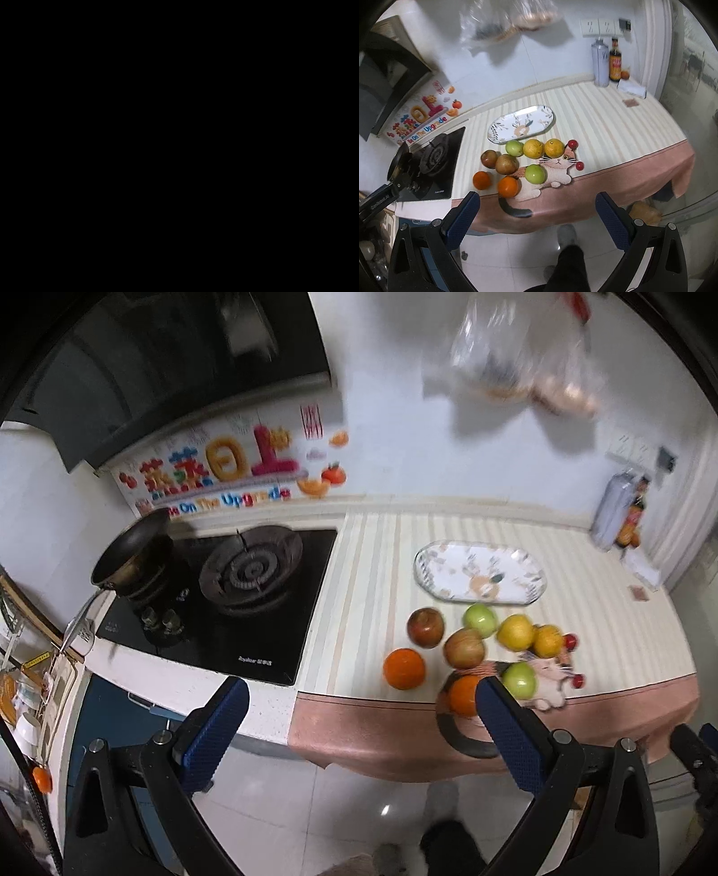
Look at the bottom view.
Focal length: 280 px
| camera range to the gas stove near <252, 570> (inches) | 23 |
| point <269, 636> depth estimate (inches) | 19 |
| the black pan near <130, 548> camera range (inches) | 25 |
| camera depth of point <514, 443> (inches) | 19 |
